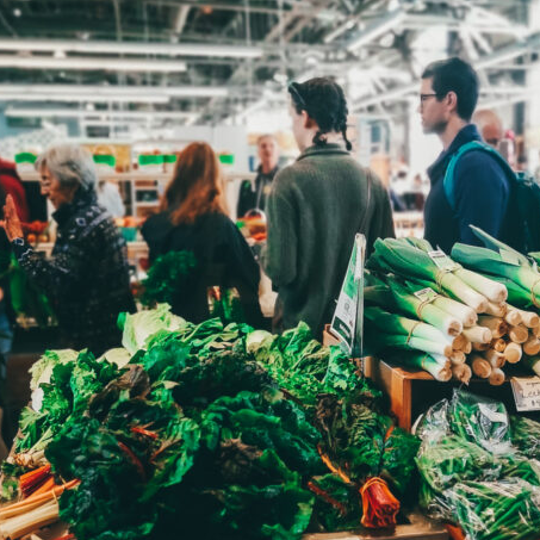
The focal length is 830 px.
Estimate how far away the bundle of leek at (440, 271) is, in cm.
211.1
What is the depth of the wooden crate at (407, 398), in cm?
208.8
